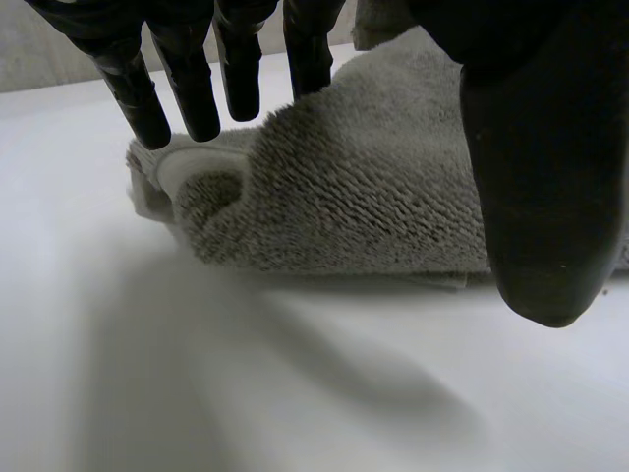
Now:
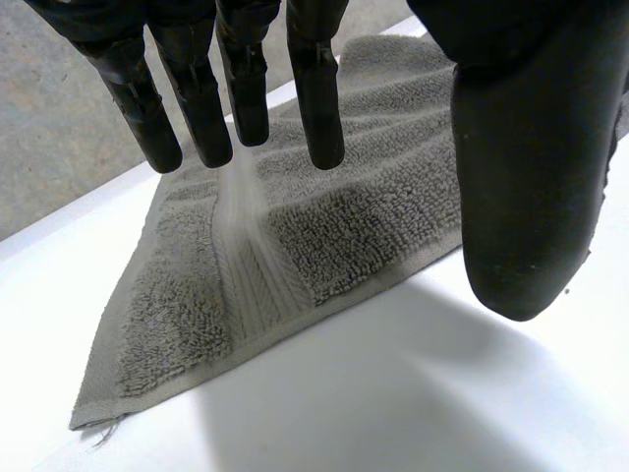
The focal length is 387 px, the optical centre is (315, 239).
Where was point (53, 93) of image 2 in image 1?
out of view
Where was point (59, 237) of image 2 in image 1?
out of view
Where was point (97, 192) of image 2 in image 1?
out of view
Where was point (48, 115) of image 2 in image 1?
out of view
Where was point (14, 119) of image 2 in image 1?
out of view
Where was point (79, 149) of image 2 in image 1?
out of view
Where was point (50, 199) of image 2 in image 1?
out of view
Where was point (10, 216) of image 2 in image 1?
out of view
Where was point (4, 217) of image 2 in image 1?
out of view
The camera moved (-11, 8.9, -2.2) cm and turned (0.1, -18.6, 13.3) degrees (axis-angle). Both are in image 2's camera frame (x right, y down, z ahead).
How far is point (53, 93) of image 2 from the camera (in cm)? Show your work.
Same point in image 1: out of view, so can't triangulate
Estimated depth ≈ 54.4 cm
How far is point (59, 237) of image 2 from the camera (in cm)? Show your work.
Same point in image 1: out of view, so can't triangulate
Estimated depth ≈ 47.8 cm
